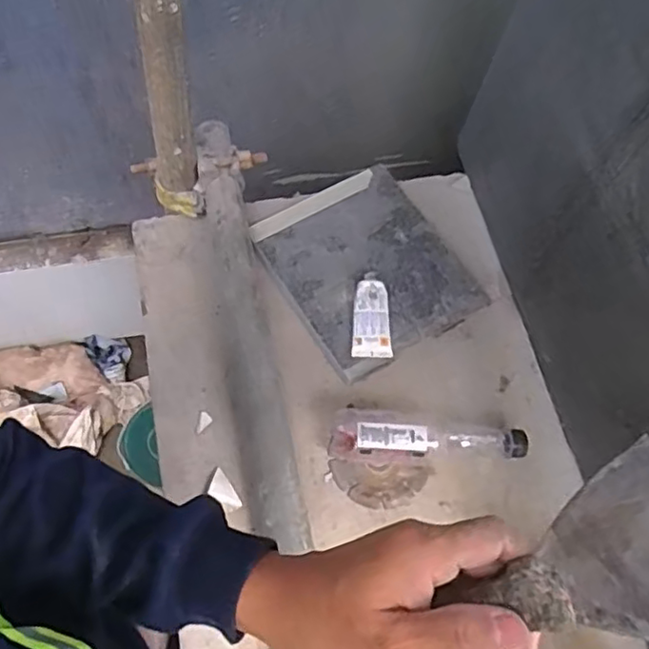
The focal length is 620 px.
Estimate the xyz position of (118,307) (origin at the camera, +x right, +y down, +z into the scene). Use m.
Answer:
(-0.486, -0.040, 1.397)

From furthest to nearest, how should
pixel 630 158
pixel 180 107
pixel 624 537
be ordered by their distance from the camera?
pixel 180 107 > pixel 630 158 > pixel 624 537

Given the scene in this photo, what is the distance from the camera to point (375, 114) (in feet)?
3.684

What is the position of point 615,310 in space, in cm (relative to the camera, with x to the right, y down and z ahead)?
(26.7, -1.3, 64.4)

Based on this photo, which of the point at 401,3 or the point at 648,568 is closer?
the point at 648,568

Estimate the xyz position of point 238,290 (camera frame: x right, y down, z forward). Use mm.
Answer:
(-106, -40, 726)

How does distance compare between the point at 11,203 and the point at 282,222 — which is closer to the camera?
the point at 282,222

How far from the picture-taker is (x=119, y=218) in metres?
1.227

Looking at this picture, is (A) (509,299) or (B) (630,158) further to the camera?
(A) (509,299)

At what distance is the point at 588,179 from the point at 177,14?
417 millimetres

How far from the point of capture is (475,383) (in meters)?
0.764

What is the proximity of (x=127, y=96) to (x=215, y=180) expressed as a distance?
298 mm

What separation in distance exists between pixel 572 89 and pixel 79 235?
95.2 centimetres

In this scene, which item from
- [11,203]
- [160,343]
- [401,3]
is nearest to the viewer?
[160,343]

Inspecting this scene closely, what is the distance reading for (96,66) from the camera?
91.1 centimetres

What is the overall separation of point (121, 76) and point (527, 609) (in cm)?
91.5

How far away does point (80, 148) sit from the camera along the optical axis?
3.346ft

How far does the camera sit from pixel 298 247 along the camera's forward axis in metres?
0.800

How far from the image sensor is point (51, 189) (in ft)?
3.630

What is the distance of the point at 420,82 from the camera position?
1.077 metres

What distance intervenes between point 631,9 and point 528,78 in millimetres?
148

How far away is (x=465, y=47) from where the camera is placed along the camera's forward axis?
102.2 cm

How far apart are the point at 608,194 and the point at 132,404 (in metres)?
1.154
